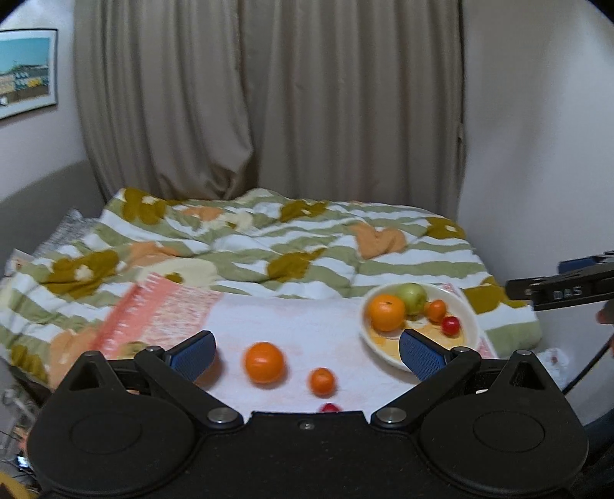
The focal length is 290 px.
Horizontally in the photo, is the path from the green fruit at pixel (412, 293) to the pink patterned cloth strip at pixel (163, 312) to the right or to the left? Left.
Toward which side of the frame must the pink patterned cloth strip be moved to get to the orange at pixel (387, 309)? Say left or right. Right.
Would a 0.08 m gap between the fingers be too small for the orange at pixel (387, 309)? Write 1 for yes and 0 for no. 0
